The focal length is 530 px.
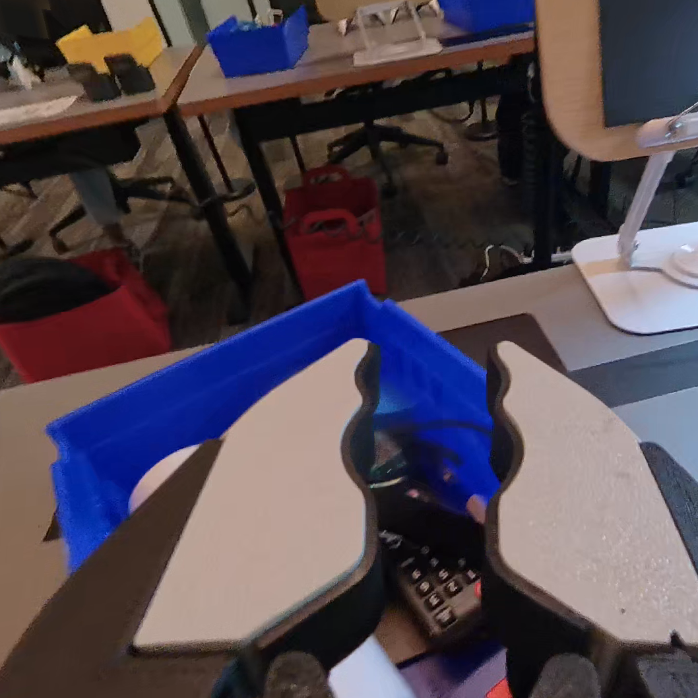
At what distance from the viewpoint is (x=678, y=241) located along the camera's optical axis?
1.642ft

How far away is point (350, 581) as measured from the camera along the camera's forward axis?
0.069 metres

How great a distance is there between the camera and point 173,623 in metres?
0.067

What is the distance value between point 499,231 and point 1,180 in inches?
61.05

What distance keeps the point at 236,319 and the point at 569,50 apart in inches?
65.89

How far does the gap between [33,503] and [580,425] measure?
45.2cm

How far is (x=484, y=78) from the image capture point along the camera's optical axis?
1484 mm

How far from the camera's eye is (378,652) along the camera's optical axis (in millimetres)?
231

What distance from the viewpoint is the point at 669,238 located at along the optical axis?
1.664 feet

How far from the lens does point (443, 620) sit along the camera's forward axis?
25.2 cm

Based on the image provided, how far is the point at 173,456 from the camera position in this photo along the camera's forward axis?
31.7cm

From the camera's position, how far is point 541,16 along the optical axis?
345mm

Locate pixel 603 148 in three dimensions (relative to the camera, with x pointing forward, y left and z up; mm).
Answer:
(361, -182, 141)

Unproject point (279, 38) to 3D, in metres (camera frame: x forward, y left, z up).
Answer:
(1.469, 0.156, 0.785)

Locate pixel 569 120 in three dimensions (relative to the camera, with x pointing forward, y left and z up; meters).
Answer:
(0.358, -0.155, 0.157)
